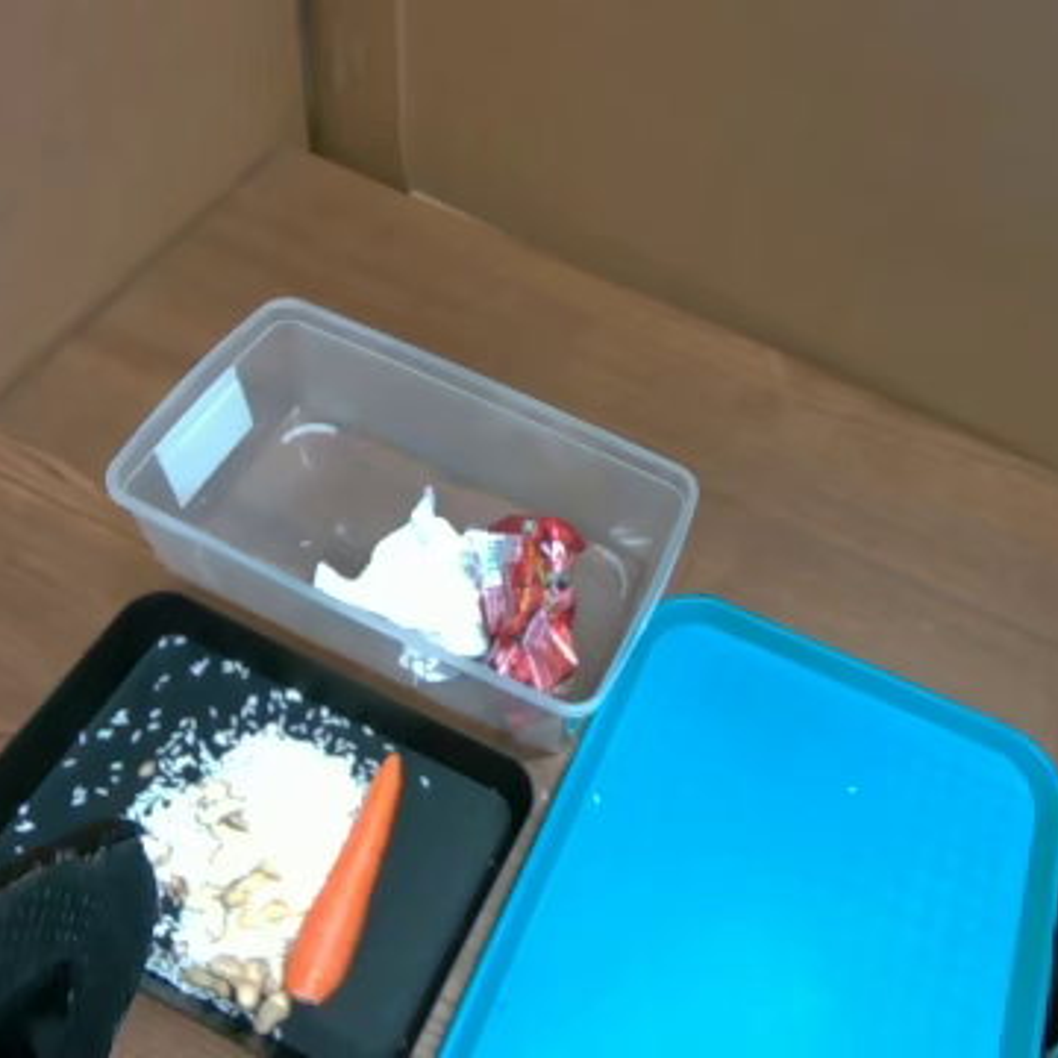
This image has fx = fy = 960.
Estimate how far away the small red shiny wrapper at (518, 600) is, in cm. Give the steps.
True span ~ 5.8 cm
Endpoints: (483, 598), (574, 605)
Span in the image = sqrt((574 - 483)**2 + (605 - 598)**2) = 91 px
Distance = focal length * true span / span in the image = 960 * 5.8 / 91 = 61.2 cm
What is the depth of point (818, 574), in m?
0.70
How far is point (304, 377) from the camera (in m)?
0.68
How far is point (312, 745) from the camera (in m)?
0.57
